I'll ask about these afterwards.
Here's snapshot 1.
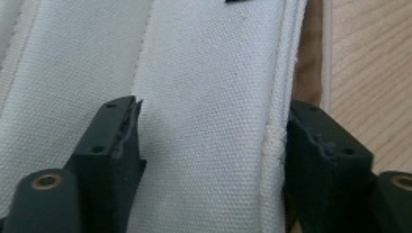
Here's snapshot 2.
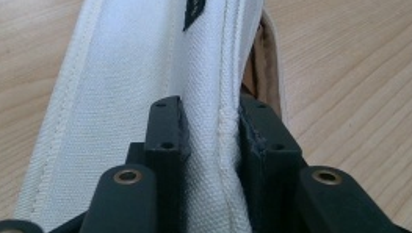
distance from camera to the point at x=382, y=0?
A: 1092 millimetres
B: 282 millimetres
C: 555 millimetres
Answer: B: 282 millimetres
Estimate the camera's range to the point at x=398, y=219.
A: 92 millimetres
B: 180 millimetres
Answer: B: 180 millimetres
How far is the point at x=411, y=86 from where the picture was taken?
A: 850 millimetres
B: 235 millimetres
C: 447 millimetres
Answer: B: 235 millimetres
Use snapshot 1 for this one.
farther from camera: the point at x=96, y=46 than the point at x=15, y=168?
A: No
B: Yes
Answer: B: Yes
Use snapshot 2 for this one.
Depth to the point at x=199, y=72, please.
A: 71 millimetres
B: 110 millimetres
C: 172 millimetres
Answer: B: 110 millimetres
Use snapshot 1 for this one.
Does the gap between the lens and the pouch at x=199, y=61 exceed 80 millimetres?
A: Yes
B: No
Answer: A: Yes
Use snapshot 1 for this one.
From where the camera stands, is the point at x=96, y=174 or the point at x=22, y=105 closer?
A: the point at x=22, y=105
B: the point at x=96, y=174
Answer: B: the point at x=96, y=174
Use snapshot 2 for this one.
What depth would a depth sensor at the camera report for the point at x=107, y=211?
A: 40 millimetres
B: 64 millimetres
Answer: B: 64 millimetres
